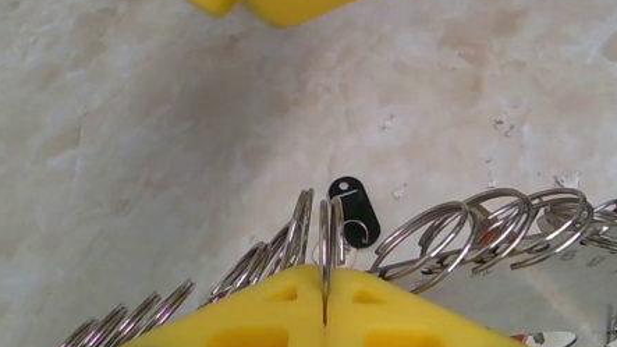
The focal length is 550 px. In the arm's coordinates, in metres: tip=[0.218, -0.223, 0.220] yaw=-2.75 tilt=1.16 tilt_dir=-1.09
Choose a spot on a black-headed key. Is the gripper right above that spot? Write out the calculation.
Black-headed key: at (353, 206)
Where the gripper would land: (326, 296)
Gap right in the image ≈ -0.024 m (measured in the arm's xy plane; from this camera angle, the point appears right of the landing spot)
Gap up in the image ≈ 0.127 m
Image right, in the arm's axes = (cos(yaw), sin(yaw)) = (cos(-2.75), sin(-2.75)) = (-0.924, -0.382)
Image up, in the arm's axes = (-sin(yaw), cos(yaw)) = (0.382, -0.924)
Move = gap right × image right + gap up × image up = -0.024 × (-0.924, -0.382) + 0.127 × (0.382, -0.924) = (0.071, -0.108) m
Goal = tip + move = (0.218, -0.223) + (0.071, -0.108) = (0.289, -0.331) m
Distance to move = √(0.071² + (-0.108)²) = 0.129 m
Lined up (within 0.02 m)? 0.129 ≥ 0.02, so no
